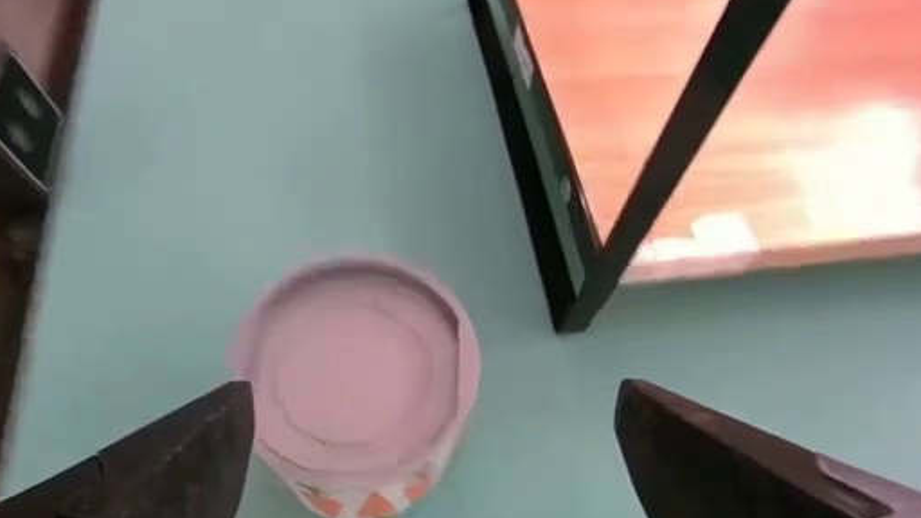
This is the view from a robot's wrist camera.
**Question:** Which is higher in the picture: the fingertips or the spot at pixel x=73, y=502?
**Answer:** the fingertips

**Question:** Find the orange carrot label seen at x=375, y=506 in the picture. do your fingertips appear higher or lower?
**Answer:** higher

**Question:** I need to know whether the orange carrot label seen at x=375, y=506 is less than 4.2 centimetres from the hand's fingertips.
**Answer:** no

